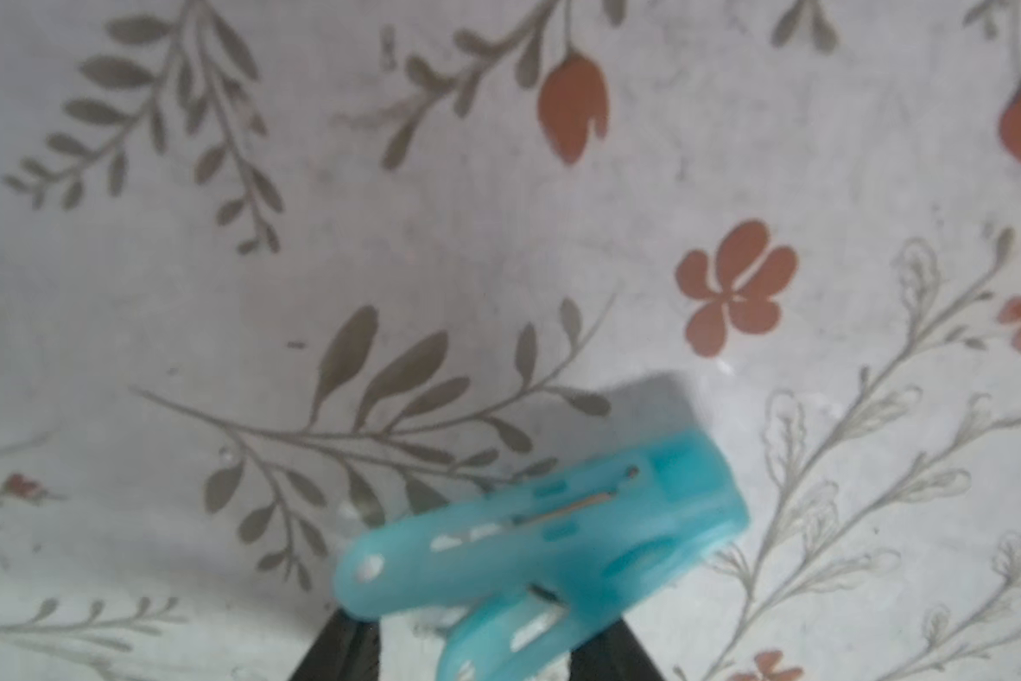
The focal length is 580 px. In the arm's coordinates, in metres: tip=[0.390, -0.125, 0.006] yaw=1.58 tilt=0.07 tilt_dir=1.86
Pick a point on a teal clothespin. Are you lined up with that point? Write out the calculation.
Teal clothespin: pixel (533, 540)
Going straight down, the gripper lands at: (489, 635)
Gap right in the image ≈ 0.006 m
Gap up in the image ≈ 0.022 m
Image right, in the arm's axes = (cos(yaw), sin(yaw)) = (cos(1.58), sin(1.58)) = (-0.009, 1.000)
Image up, in the arm's axes = (-sin(yaw), cos(yaw)) = (-1.000, -0.009)
Move = gap right · image right + gap up · image up = 0.006 · (-0.009, 1.000) + 0.022 · (-1.000, -0.009) = (-0.022, 0.006) m
Goal = tip + move = (0.390, -0.125) + (-0.022, 0.006) = (0.368, -0.119) m
Distance to move = √((-0.022)² + 0.006²) = 0.023 m
Lined up (within 0.02 m)? 0.023 ≥ 0.02, so no
